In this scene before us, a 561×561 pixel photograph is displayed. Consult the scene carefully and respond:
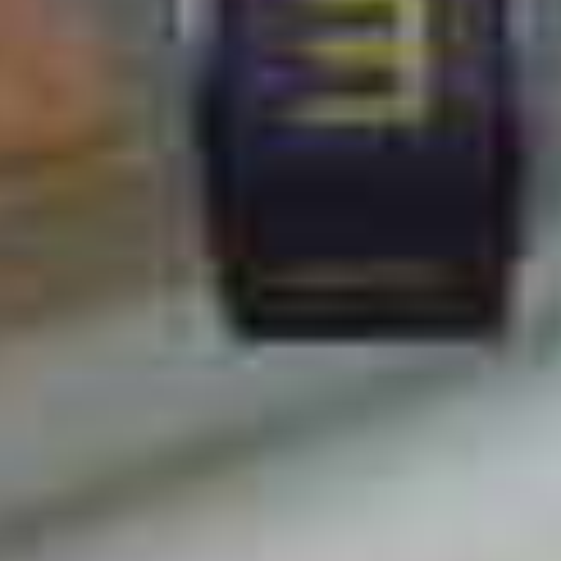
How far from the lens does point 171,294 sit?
30.6cm

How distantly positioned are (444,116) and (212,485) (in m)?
0.168

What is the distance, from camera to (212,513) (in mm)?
335

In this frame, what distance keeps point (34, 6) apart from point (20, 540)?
0.119 meters

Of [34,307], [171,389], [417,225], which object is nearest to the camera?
[417,225]

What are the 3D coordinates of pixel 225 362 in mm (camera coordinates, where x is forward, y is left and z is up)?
(332, 12, -19)

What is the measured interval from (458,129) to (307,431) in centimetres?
17.4

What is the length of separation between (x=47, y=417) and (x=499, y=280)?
0.444 feet

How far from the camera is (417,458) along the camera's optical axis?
35.0 cm

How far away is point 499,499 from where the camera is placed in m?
0.342

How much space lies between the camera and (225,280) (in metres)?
0.211

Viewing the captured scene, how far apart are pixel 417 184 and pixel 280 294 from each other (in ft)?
0.111

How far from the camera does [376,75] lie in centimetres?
19.4

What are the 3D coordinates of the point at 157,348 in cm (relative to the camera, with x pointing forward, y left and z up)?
(31.7, 2.6, -1.5)

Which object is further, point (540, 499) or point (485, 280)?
point (540, 499)

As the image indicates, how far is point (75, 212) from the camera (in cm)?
26.6

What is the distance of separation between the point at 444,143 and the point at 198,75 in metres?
0.034

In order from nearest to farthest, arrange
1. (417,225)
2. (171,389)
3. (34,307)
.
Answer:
(417,225)
(34,307)
(171,389)

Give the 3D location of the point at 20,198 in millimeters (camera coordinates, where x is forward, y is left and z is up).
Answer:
(257, 45, 15)

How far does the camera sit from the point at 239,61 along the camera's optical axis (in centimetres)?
19.6

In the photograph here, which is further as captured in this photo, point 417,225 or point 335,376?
point 335,376

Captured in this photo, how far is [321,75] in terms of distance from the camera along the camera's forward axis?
19.5 cm

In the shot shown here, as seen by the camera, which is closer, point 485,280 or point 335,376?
point 485,280
